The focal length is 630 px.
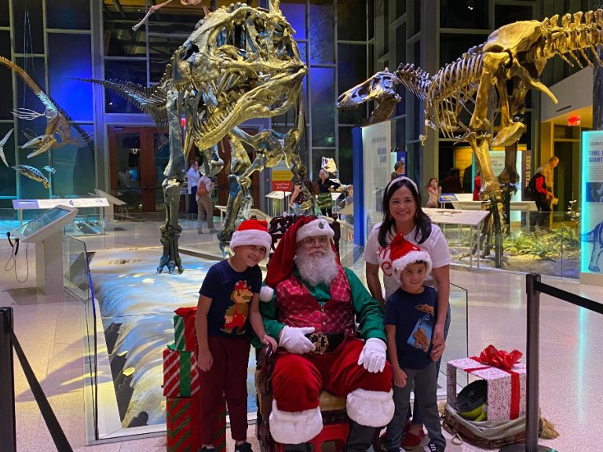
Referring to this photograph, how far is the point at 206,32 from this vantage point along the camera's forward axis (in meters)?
6.63

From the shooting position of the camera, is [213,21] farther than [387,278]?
Yes

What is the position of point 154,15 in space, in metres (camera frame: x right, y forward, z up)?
(-4.04, 17.73, 5.80)

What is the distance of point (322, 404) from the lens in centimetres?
295

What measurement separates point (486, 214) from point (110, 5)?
43.3 ft

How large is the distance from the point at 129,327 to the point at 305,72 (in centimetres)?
337

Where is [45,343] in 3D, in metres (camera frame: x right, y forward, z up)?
(-2.22, 5.66, -1.02)

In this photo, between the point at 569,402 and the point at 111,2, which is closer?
the point at 569,402

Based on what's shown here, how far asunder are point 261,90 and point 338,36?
1355 cm

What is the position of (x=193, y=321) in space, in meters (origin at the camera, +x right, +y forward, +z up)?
(-0.54, 3.25, -0.48)

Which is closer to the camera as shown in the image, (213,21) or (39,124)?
(213,21)

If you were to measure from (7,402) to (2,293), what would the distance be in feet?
20.7

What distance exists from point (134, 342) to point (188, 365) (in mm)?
1664

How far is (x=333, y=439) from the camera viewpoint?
9.89 ft

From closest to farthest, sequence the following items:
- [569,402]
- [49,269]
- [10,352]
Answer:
[10,352] → [569,402] → [49,269]

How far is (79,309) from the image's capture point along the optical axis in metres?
6.68

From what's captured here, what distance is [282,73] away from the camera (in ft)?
21.2

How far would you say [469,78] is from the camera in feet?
28.6

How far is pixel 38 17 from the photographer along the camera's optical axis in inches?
680

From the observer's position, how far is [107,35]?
17.5 meters

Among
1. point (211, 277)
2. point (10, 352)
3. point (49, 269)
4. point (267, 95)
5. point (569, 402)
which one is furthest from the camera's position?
point (49, 269)

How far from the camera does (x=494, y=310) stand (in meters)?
6.50

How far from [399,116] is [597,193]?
1031cm
